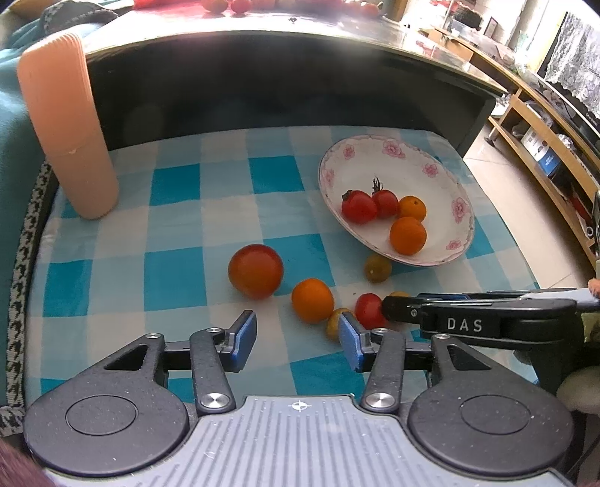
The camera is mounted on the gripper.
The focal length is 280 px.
Could a parallel gripper set to 8 cm close around the small orange seen at column 313, row 303?
(a) Yes (b) No
Answer: (a)
What gripper opening do I need for the large red-orange tomato seen at column 255, row 271?
(a) 2.0 cm (b) 4.3 cm
Answer: (b)
I want to know how far the yellow-green fruit seen at column 330, row 323 is from the camera.
(a) 38.0 cm (b) 67.4 cm (c) 12.1 cm (d) 21.5 cm
Answer: (d)
